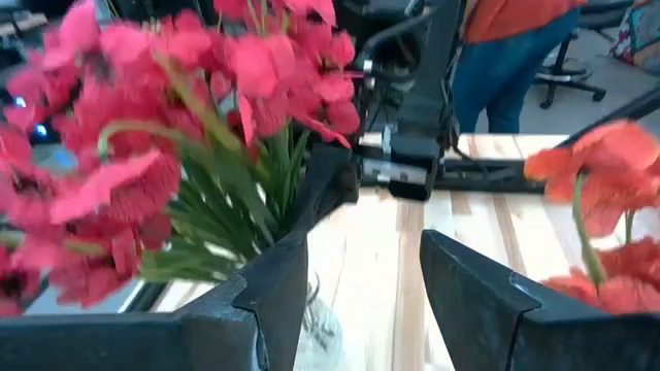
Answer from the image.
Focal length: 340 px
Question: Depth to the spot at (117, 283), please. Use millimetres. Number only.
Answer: 143

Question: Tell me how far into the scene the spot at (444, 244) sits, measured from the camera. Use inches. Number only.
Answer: 3.7

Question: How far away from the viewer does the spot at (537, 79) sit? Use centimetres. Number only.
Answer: 246.8

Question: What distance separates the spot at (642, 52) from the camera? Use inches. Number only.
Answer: 103.1

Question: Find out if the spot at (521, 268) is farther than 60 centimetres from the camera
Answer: No.

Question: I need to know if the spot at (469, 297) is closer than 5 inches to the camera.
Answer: Yes.

